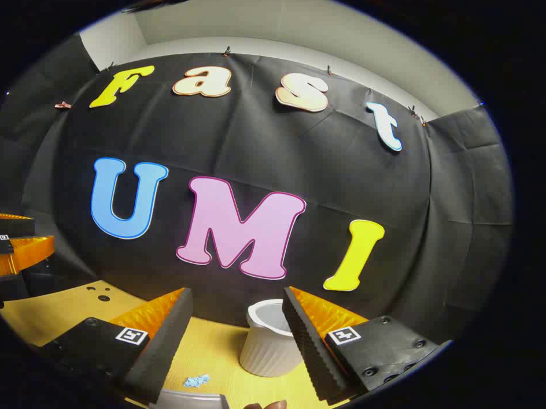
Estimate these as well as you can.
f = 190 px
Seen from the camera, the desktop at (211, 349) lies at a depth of 380 mm.
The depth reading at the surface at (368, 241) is 630 mm.
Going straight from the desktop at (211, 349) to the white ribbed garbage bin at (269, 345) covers 257 mm.
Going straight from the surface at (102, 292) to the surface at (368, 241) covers 1098 mm.
